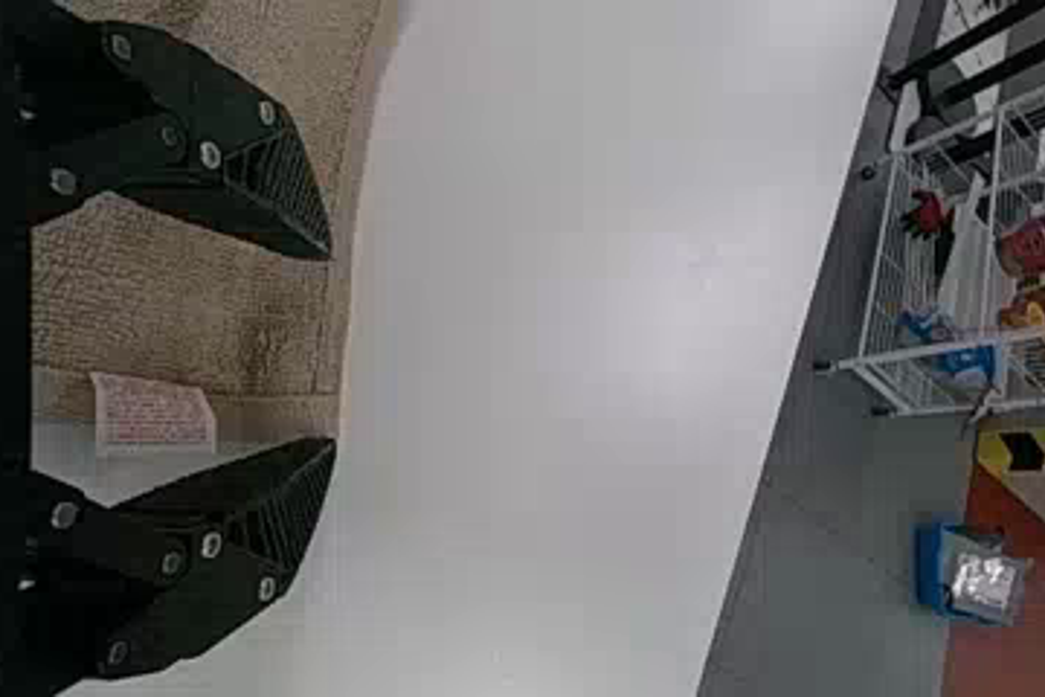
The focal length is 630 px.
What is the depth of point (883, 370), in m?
1.61
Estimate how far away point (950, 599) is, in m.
1.59
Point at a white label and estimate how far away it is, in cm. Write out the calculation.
Position in the image: (152, 416)
Edges: (153, 381), (153, 448)
Apparent size = 448 − 381 = 67 px
Actual size ≈ 1.9 cm
Distance = focal length × actual size ÷ apparent size = 630 × 1.9 ÷ 67 = 17.9 cm
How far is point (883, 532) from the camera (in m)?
1.62
